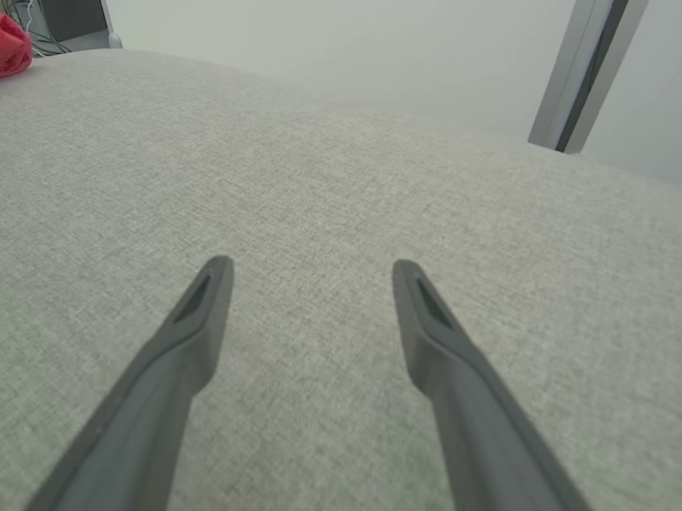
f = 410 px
Prompt: Find the depth of the grey post near x=585, y=52.
[1] 23.0 cm [2] 46.5 cm
Response: [2]

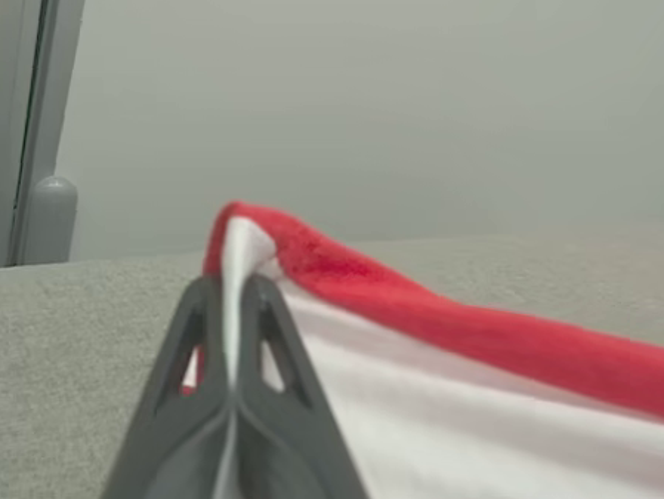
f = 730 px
Prompt: Find the depth of the point at x=405, y=65.
[1] 70.7 cm [2] 139.1 cm [3] 18.3 cm [4] 36.0 cm
Response: [1]

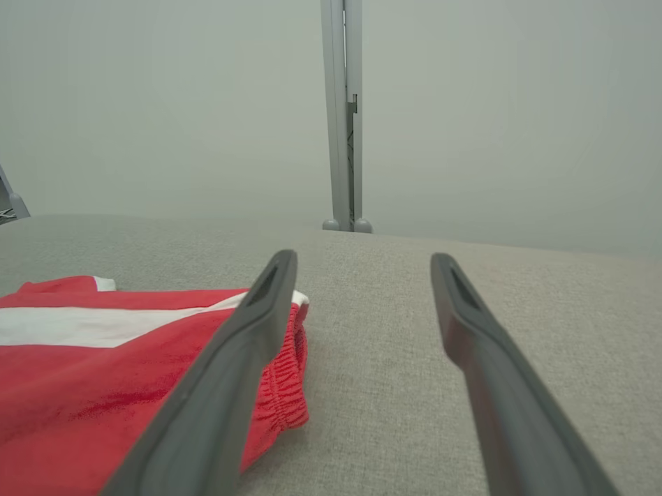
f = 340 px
Prompt: Find the depth of the point at x=99, y=189.
[1] 51.3 cm [2] 91.5 cm [3] 28.8 cm
Response: [2]

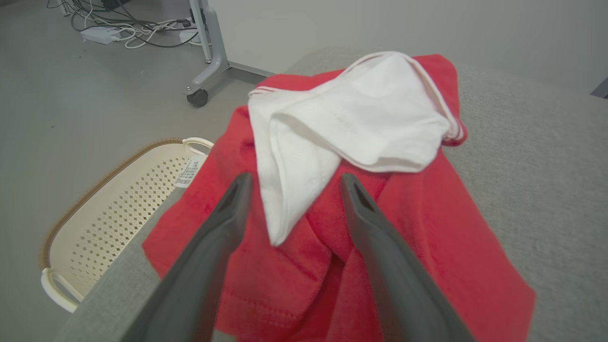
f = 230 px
Prompt: Find the depth of the garment near x=417, y=228.
[1] 9.2 cm [2] 5.8 cm
Response: [1]

